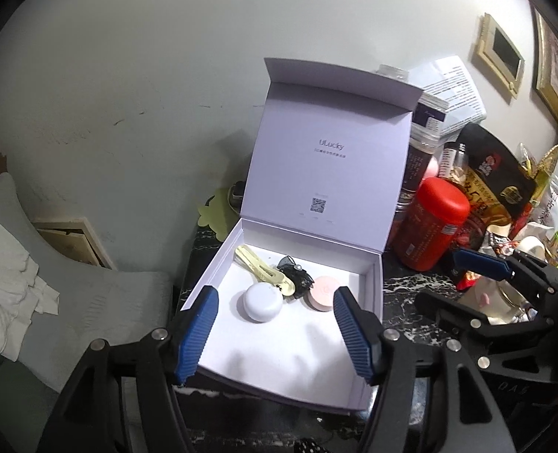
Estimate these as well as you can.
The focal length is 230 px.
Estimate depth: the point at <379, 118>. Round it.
About 28 cm.
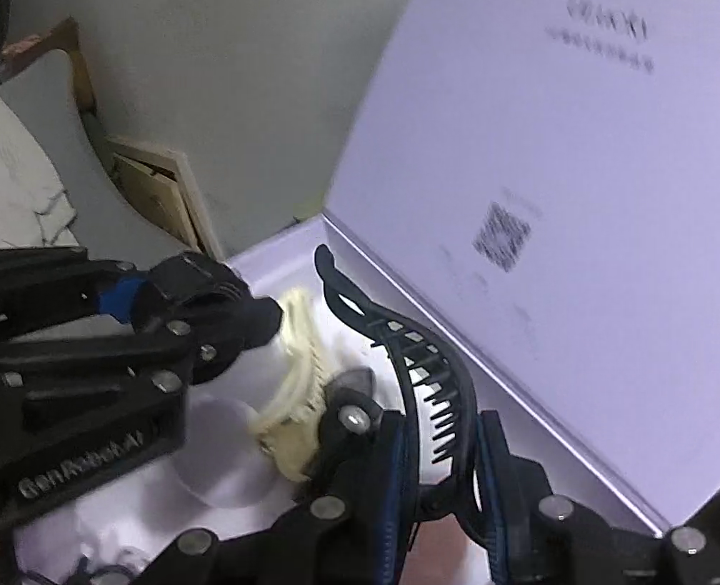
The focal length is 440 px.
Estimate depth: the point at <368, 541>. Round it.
About 7 cm.
